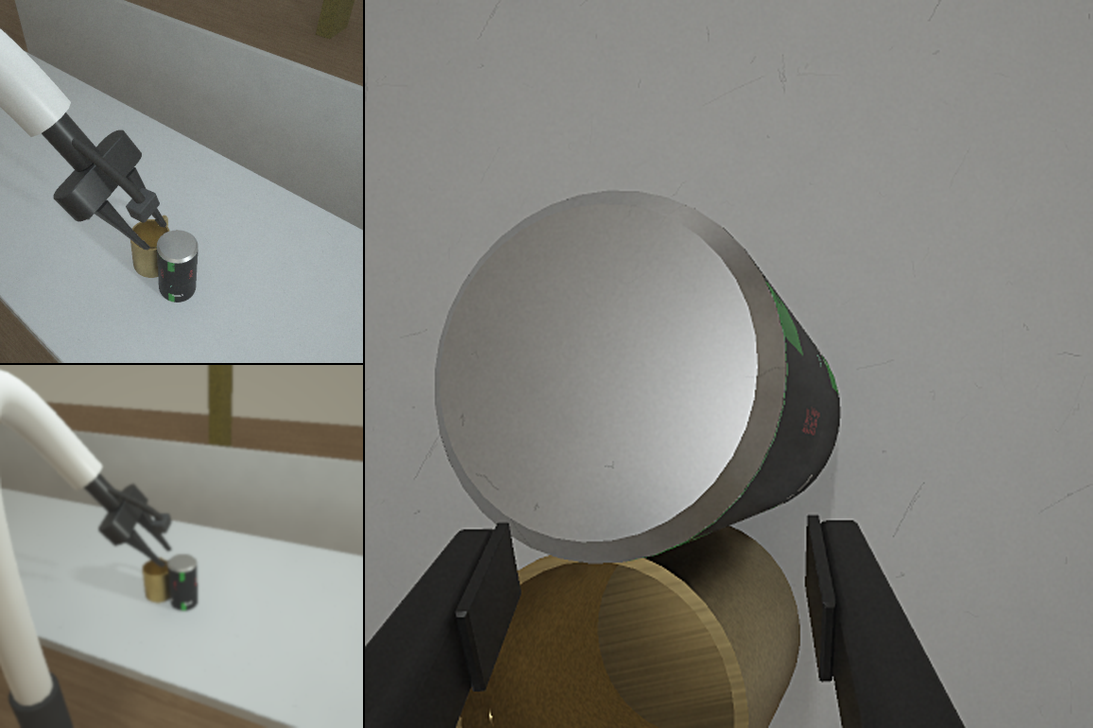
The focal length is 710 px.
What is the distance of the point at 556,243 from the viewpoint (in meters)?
0.12

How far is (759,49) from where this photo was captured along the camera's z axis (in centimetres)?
25.5

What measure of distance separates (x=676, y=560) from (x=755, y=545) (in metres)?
0.07

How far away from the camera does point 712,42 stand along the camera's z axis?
25.9cm

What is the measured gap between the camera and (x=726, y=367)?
11.5 centimetres

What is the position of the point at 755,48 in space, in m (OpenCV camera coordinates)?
(0.010, -0.114, 0.255)

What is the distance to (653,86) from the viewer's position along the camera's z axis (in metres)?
0.26

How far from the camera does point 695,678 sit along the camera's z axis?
0.744 ft

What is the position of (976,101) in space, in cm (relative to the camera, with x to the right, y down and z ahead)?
(8.3, -8.8, 23.4)

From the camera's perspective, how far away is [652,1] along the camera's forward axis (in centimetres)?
26.7

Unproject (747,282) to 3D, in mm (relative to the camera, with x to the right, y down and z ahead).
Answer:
(3, -14, 118)

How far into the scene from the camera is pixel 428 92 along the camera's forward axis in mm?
286

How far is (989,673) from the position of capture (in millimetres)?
211
